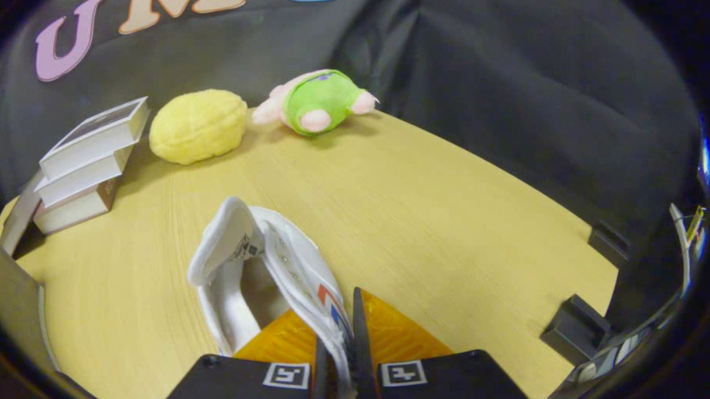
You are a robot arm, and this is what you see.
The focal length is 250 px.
The extra depth of the spot at (165, 152) over the spot at (388, 318) is 0.18 metres.
The extra depth of the spot at (543, 289) over the spot at (191, 333) is 0.03 metres.
The extra depth of the spot at (554, 183) over the spot at (290, 317) is 0.54 metres.
The camera is separated from the spot at (460, 301) by 0.17 metres.
The real-world distance between the spot at (165, 152) and the spot at (554, 183) is approximately 1.01 metres.
